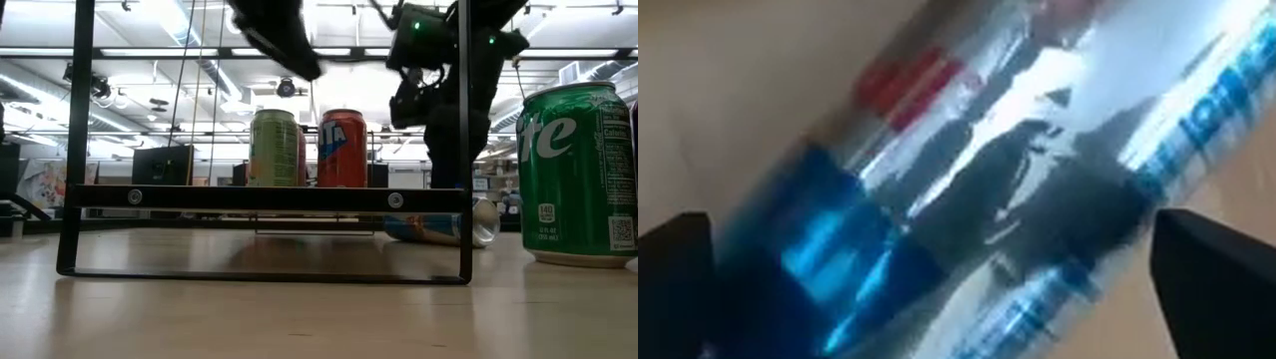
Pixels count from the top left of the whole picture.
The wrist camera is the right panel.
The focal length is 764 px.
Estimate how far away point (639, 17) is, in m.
0.155
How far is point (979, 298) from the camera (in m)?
0.103
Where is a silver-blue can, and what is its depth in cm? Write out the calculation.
Position in the image: (1028, 127)
Endpoints: (850, 94), (1085, 306)
Apparent size = √((1085 − 850)² + (306 − 94)²) = 316 px
True size ≈ 4.6 cm
Distance from the camera = focal length × true size ÷ apparent size = 764 × 4.6 ÷ 316 = 11.1 cm
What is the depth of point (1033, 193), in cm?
10.3
